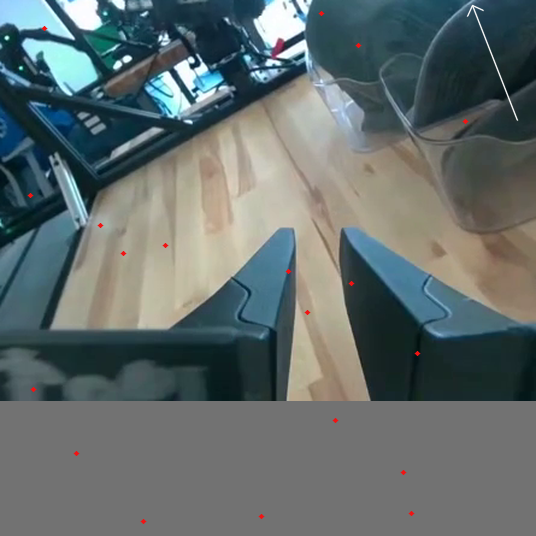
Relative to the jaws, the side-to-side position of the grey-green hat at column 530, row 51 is 14.6cm to the right.
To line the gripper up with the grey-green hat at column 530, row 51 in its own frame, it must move 4.8cm up.
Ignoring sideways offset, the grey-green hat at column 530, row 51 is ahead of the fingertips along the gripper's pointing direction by 16.9cm.
